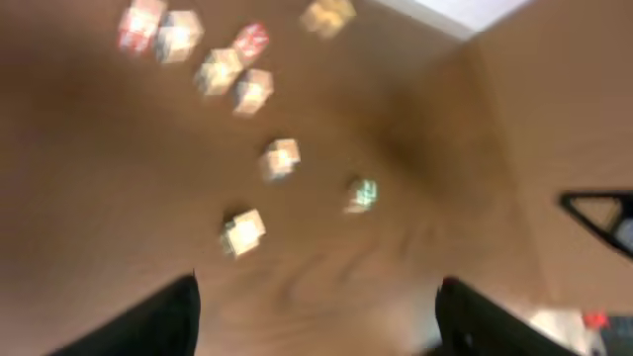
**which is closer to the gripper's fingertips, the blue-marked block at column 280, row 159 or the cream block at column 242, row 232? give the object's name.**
the cream block

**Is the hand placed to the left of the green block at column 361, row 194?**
yes

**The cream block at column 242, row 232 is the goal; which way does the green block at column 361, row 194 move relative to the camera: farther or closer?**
closer

